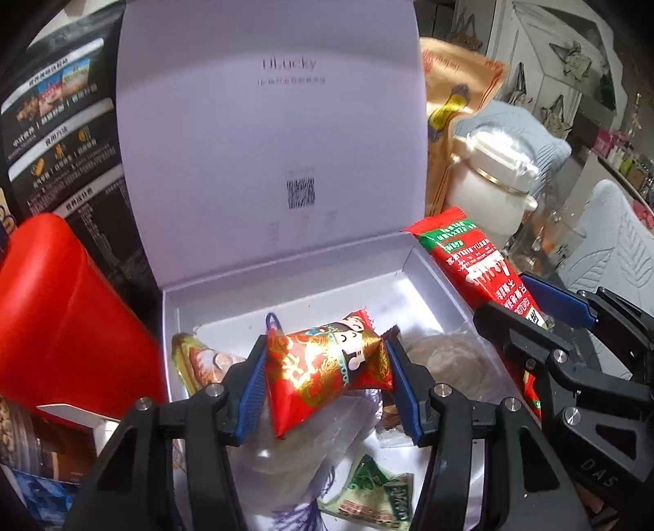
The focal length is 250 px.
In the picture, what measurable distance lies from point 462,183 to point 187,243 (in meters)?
0.232

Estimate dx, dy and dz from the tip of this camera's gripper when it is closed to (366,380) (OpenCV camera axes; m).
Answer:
(0.017, 0.009, -0.033)

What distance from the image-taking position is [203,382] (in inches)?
4.73

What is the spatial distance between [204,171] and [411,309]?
20.4cm

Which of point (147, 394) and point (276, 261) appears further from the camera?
point (276, 261)

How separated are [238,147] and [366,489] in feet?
0.740

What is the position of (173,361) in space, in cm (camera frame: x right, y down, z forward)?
(-9.4, 5.3, 12.8)

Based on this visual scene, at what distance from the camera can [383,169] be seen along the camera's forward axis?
172 millimetres

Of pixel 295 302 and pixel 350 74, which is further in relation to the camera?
pixel 295 302

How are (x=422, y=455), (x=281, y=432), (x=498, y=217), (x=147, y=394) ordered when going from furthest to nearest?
(x=498, y=217)
(x=422, y=455)
(x=147, y=394)
(x=281, y=432)

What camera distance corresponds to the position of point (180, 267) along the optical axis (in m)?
0.149

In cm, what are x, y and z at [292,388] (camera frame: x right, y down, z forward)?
(-1.1, 3.8, 7.9)

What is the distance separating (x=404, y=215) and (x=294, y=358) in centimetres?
16.1

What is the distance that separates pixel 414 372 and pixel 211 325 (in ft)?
0.554

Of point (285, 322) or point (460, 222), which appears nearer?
point (460, 222)

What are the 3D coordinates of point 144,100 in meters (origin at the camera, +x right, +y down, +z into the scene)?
(-0.107, -0.104, 0.090)

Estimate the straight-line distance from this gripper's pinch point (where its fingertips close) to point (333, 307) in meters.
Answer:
0.089

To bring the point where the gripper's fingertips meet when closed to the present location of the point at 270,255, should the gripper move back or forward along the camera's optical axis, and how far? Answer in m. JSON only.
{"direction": "forward", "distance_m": 0.042}

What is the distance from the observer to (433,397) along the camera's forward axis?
0.070m

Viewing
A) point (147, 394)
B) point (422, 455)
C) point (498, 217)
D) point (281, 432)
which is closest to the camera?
point (281, 432)

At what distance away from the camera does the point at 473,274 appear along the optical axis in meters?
0.104

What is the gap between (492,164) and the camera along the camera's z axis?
0.166m

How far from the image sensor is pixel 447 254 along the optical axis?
0.360 ft

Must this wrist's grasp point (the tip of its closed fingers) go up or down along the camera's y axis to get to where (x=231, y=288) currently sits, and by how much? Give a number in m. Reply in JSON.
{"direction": "up", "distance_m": 0.026}

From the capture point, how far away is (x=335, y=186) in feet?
0.541

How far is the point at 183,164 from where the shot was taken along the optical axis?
0.396ft

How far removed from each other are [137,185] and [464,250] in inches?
7.44
